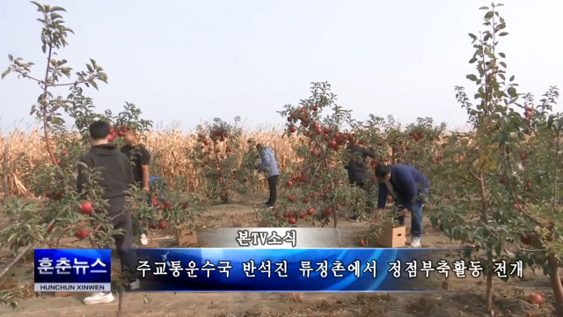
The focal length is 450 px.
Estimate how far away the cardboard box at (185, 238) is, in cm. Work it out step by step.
Opposite edges: (176, 238), (197, 238)
True size across the view ≈ 31.5 cm
Size in pixels = 197 - 176 = 21 px
Depth = focal length * true size / size in pixels = 450 * 31.5 / 21 = 675.0 cm
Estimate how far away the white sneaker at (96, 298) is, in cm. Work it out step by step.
Opposite edges: (82, 300), (114, 297)
True size across the view ≈ 32.5 cm
Size in pixels = sqrt((114 - 82)^2 + (300 - 297)^2) = 32 px
Depth = focal length * true size / size in pixels = 450 * 32.5 / 32 = 457.0 cm
